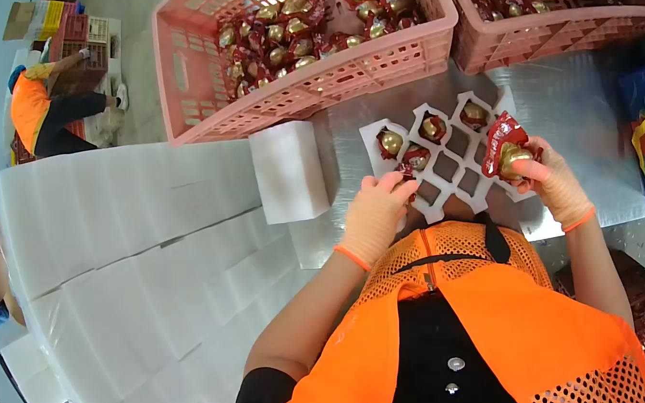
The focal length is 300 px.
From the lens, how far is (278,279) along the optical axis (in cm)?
88.7

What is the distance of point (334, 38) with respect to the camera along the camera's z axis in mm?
498

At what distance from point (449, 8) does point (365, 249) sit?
32.8cm

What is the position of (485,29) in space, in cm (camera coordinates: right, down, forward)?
(17.2, -19.5, 24.8)

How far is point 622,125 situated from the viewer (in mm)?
349

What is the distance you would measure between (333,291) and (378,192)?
15.4 centimetres

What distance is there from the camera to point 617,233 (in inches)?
34.48

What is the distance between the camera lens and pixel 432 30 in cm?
27.8

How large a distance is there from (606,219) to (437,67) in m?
0.482

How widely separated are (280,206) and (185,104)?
0.893 ft

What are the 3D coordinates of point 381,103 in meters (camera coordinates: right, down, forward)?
(0.110, -0.190, 0.543)

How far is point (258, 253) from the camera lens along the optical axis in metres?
0.843

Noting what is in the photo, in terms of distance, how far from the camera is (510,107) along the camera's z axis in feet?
1.283

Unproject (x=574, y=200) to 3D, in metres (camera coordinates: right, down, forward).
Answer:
(0.328, -0.006, 0.283)

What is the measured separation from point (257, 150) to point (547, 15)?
0.533 meters

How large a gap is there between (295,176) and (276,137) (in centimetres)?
8.5

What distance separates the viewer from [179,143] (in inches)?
17.08

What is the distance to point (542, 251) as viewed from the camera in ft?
3.343
